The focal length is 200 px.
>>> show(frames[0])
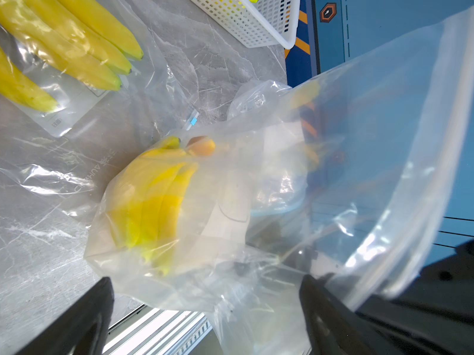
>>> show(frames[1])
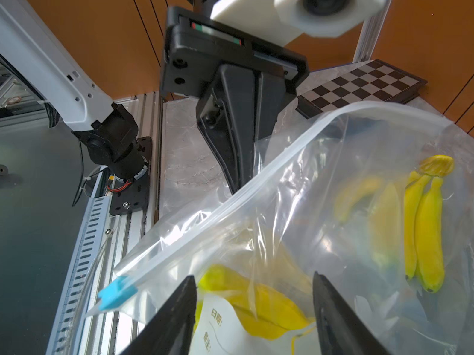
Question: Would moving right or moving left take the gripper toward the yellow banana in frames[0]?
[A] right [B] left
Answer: B

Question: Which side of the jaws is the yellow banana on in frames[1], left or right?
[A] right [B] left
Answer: A

